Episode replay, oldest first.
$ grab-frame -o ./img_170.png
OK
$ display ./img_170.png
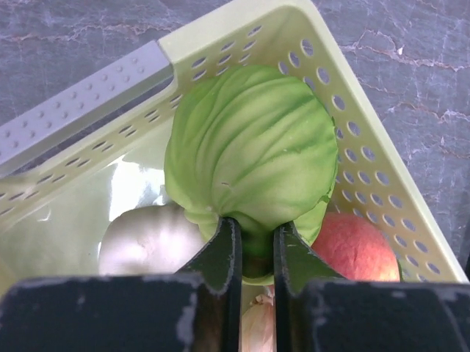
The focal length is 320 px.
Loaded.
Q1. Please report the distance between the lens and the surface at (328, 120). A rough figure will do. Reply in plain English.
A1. The surface at (328, 120) lies at roughly 5 in from the camera.

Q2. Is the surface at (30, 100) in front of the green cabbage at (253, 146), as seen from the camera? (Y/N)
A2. N

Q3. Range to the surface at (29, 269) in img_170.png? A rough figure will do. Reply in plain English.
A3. The camera's distance to the surface at (29, 269) in img_170.png comes out to 8 in.

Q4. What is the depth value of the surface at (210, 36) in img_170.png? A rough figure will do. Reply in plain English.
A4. From the lens, the surface at (210, 36) in img_170.png is about 5 in away.

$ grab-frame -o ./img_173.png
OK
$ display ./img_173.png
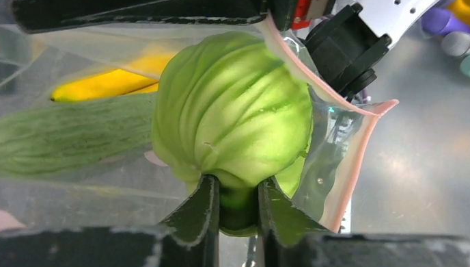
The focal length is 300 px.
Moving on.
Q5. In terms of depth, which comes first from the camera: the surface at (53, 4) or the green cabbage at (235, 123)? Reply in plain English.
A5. Of the green cabbage at (235, 123) and the surface at (53, 4), the one nearer the lens is the surface at (53, 4).

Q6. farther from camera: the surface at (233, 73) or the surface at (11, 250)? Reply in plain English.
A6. Between the surface at (11, 250) and the surface at (233, 73), the one that lies farther from the camera is the surface at (233, 73).

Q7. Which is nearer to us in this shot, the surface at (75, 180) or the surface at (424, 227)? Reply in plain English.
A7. Measured from the camera, the closer of the surface at (75, 180) and the surface at (424, 227) is the surface at (75, 180).

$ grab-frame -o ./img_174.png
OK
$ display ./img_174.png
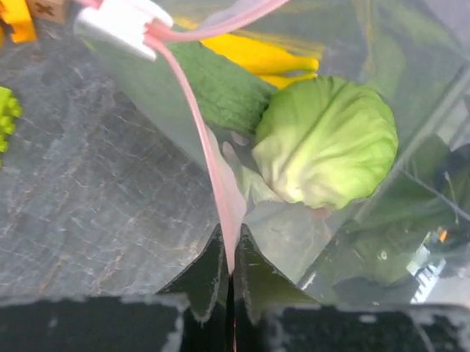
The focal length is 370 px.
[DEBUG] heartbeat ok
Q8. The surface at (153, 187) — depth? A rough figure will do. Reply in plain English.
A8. The distance from the camera to the surface at (153, 187) is 13 in.

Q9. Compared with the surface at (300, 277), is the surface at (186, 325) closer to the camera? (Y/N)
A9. Y

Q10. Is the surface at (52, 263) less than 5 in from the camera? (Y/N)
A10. N

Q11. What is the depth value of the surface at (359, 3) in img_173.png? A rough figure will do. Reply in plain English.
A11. The range from the camera to the surface at (359, 3) in img_173.png is 12 in.

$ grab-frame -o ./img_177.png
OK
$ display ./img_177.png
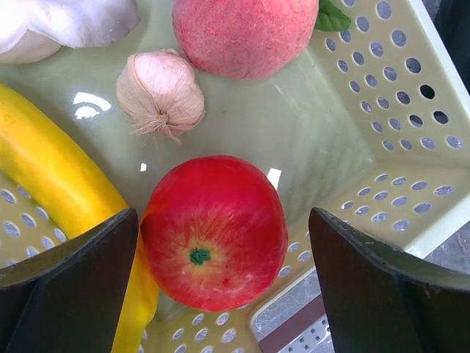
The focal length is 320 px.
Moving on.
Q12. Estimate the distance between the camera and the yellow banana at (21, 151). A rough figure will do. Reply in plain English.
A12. Measured from the camera, the yellow banana at (21, 151) is 6 in away.

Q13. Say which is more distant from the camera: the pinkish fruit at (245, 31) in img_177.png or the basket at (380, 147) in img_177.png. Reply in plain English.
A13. In terms of distance to the camera, between the pinkish fruit at (245, 31) in img_177.png and the basket at (380, 147) in img_177.png the larger belongs to the basket.

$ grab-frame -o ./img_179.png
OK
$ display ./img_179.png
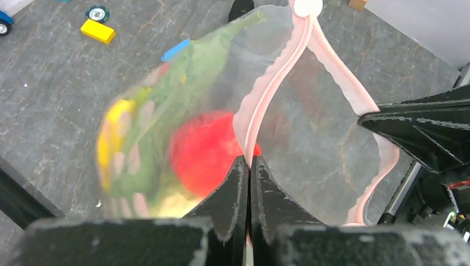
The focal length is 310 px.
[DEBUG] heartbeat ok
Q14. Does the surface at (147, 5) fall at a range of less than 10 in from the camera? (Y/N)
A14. N

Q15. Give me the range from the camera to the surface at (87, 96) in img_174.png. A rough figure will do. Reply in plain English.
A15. Seen from the camera, the surface at (87, 96) in img_174.png lies at a depth of 13 in.

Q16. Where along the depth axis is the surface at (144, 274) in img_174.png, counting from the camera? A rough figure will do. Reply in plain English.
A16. The camera is separated from the surface at (144, 274) in img_174.png by 12 in.

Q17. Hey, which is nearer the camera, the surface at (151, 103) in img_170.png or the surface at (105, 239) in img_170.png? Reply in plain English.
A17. Depth-wise, of the surface at (151, 103) in img_170.png and the surface at (105, 239) in img_170.png, the nearer is the surface at (151, 103) in img_170.png.

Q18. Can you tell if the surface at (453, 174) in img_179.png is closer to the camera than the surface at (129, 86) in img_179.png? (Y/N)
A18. Y

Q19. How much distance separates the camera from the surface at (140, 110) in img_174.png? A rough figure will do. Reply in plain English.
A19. The range from the camera to the surface at (140, 110) in img_174.png is 13 in.

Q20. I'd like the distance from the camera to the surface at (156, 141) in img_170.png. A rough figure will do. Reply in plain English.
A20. From the look of it, the surface at (156, 141) in img_170.png is 8 in from the camera.

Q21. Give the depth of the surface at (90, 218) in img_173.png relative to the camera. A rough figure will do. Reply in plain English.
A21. The distance between the lens and the surface at (90, 218) in img_173.png is 12 in.

